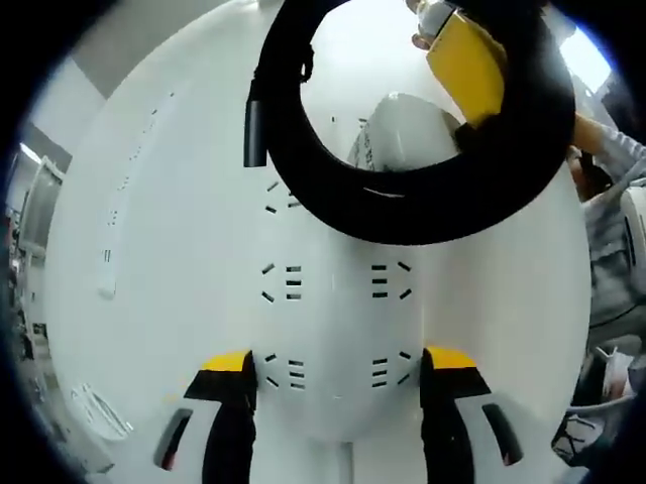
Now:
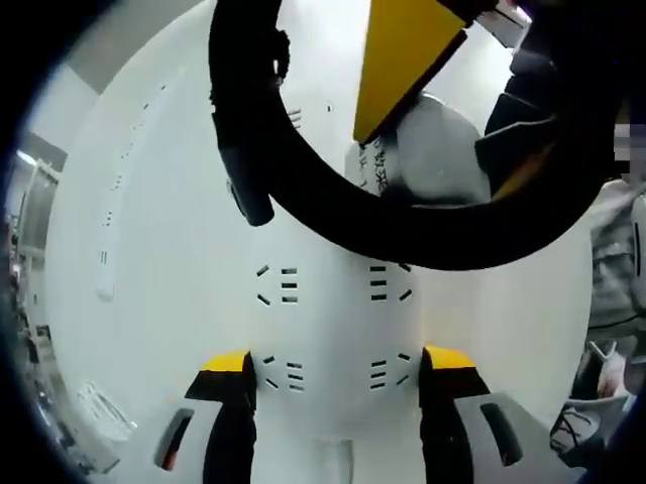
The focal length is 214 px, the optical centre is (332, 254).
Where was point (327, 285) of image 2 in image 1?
[331, 281]
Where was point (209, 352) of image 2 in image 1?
[209, 353]
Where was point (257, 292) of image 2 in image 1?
[262, 290]
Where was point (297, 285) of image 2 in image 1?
[301, 283]
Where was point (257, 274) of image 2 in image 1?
[263, 272]
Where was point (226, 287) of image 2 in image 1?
[229, 287]
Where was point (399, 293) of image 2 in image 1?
[399, 292]
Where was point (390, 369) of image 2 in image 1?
[391, 368]
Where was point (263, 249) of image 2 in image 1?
[268, 247]
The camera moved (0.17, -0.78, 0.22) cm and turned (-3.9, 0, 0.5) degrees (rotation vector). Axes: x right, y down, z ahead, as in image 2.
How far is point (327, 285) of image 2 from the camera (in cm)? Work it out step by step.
Same point in image 1: (331, 281)
Lens distortion: small
With the camera's turn undone = (331, 281) rotated by (3.9, 0, -0.5) degrees = (331, 266)
Disparity in y = 266 - 285 = -19 px
Pixels from centre = 266 - 254 = 12 px
Depth = (focal length * move down - pixels from centre * move ahead) / disparity = (214 * (-0.78) - 12 * 0.22) / (-19) = (-166.92 - 2.64) / (-19) = -169.56 / (-19) = 8.9 cm
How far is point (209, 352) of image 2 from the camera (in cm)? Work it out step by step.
Same point in image 1: (209, 353)
Lens distortion: too large to triangulate
Estimated depth: about 11.8 cm
